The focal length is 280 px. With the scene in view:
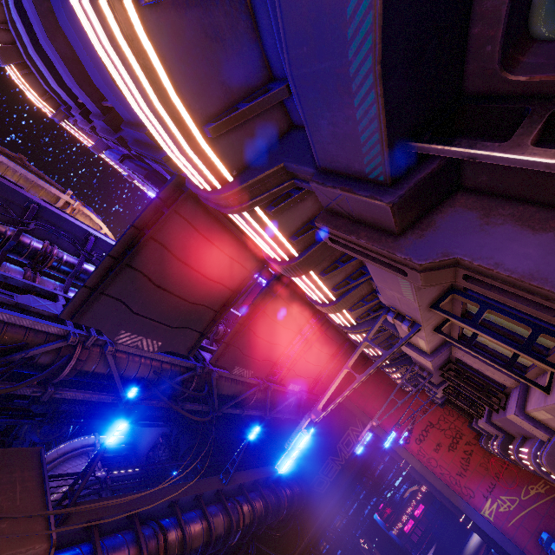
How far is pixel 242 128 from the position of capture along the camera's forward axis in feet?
8.74

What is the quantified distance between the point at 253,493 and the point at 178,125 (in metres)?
19.4

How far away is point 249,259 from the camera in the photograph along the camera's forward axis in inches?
350

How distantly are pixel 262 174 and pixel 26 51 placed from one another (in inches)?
492

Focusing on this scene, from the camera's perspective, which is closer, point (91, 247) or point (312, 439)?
point (91, 247)

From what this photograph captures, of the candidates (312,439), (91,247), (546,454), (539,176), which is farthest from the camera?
(312,439)

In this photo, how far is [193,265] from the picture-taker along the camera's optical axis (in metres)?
7.76

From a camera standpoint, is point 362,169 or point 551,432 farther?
point 551,432

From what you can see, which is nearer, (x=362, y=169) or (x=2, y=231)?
(x=362, y=169)

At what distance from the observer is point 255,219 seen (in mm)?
3494

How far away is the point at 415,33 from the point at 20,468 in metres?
11.3

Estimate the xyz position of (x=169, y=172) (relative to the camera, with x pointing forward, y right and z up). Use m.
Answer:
(8.26, -3.21, 3.14)

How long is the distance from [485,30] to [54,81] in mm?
11170

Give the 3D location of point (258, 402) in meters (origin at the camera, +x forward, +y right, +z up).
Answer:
(16.73, -1.12, -7.56)

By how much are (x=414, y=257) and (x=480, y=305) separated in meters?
2.38

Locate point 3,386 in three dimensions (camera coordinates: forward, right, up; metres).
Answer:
(7.20, -7.10, -2.82)

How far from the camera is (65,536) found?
8.66 metres

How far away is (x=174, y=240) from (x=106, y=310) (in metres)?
2.32

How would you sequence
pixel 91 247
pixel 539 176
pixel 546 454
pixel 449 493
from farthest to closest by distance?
pixel 449 493
pixel 91 247
pixel 546 454
pixel 539 176

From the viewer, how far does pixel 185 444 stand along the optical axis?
25.5 m

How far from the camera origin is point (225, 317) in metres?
18.0

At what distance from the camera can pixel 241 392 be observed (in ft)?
49.2

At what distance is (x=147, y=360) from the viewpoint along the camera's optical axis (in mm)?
10422
